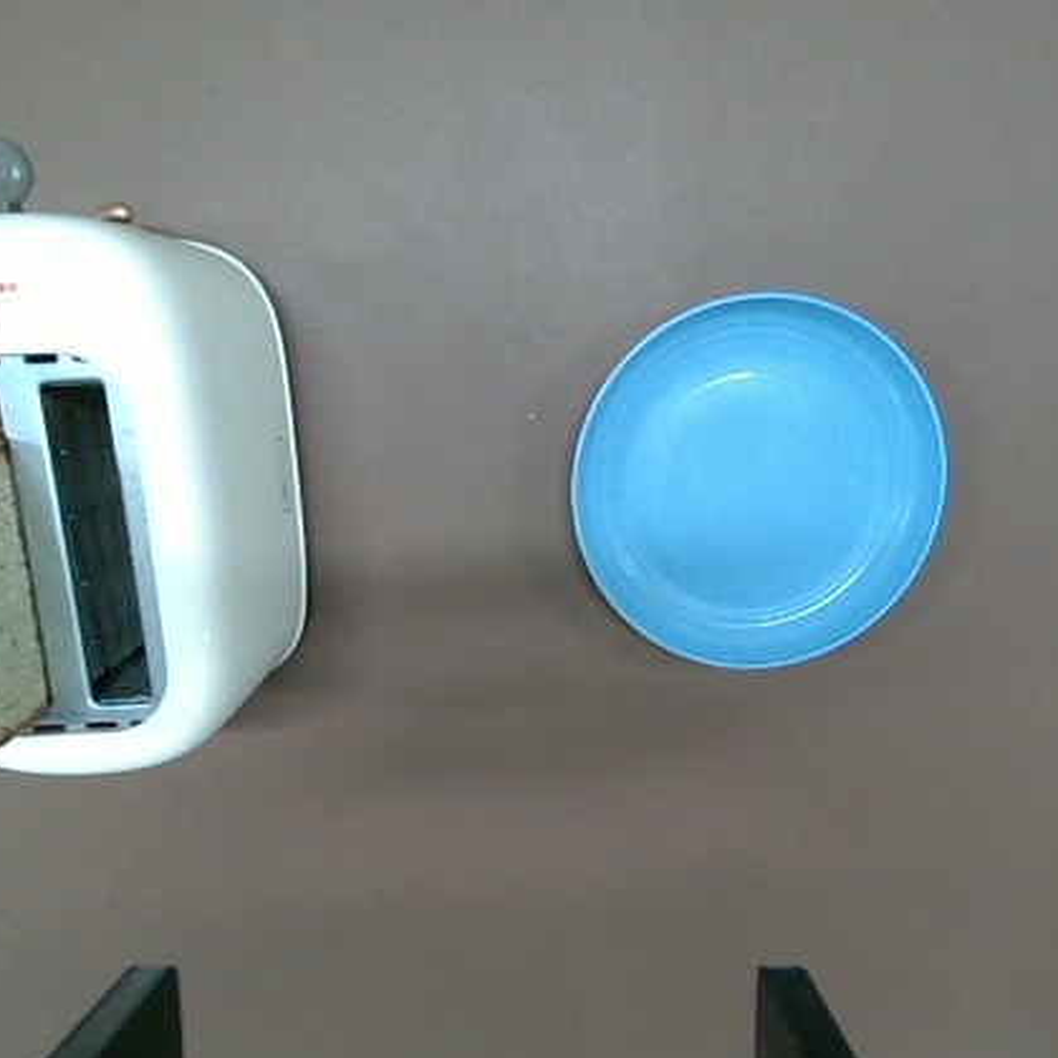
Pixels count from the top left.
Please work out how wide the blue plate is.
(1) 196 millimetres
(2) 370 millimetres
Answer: 1
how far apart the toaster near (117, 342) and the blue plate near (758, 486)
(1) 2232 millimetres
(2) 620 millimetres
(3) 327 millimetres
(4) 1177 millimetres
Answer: 3
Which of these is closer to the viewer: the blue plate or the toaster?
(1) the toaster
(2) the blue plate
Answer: 1
